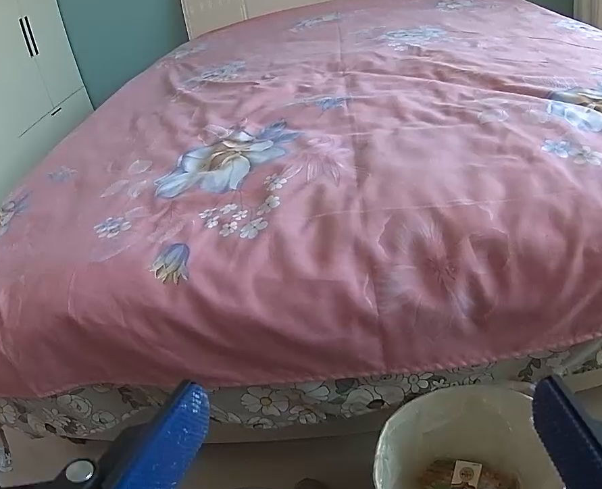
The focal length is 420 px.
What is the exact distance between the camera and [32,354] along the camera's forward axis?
46.9 centimetres

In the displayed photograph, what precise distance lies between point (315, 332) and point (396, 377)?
0.492 ft

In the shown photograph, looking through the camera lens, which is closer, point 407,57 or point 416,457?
point 416,457

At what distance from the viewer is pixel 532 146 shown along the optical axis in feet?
1.468

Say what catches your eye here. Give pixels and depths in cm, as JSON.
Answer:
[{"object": "round cream waste bin", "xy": [404, 432], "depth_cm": 52.0}, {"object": "pink floral cover", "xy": [370, 158], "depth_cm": 51.1}]

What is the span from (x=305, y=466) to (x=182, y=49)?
195.3cm

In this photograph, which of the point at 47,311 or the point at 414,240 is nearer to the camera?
the point at 414,240

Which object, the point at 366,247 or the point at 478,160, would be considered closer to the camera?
the point at 366,247

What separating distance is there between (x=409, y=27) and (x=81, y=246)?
3.800 feet

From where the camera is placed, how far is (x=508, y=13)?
4.057ft

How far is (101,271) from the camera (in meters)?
0.456

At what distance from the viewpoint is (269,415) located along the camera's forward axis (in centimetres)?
52.6

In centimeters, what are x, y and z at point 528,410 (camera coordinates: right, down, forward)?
(29.3, 21.9, 45.1)

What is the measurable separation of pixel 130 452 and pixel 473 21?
4.792 feet

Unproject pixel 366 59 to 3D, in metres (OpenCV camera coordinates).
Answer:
(0.142, -0.444, 0.913)

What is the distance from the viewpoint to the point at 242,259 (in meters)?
0.428

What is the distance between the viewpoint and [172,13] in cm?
217.6

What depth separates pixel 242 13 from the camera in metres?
2.103
